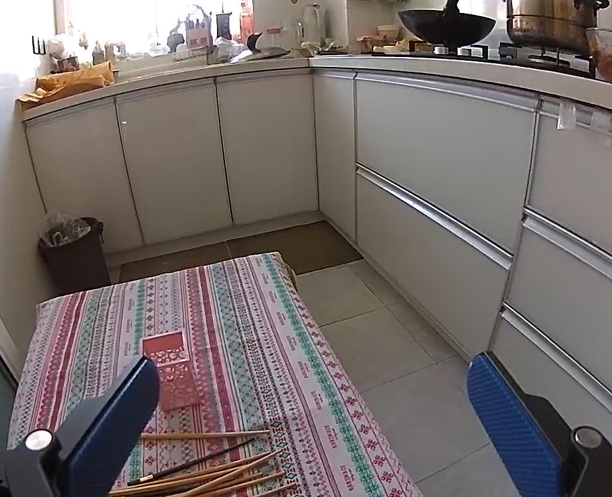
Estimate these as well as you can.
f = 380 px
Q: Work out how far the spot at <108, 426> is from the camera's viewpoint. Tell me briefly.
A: Somewhere near 7.8 centimetres.
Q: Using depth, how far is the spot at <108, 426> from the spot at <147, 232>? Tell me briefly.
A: Somewhere around 159.4 centimetres.
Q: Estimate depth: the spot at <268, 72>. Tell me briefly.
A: 141.5 centimetres or so.
